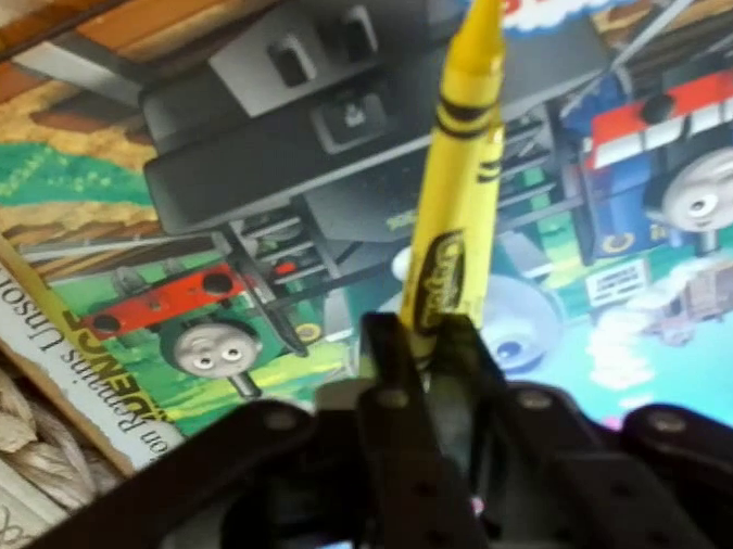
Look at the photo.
Give the range difference of the spot at pixel (24, 264) relative to the yellow crayon at (449, 182). [centimetres] Round it. Leave out the unit.
8
Give the range difference of the spot at pixel (416, 334) relative to the spot at pixel (106, 521). [centimetres] Round it. Leave out the unit.
7
Give the range difference of the spot at pixel (64, 357) relative to the spot at pixel (507, 454). [centimetres] Round it. Leave out the unit.
12
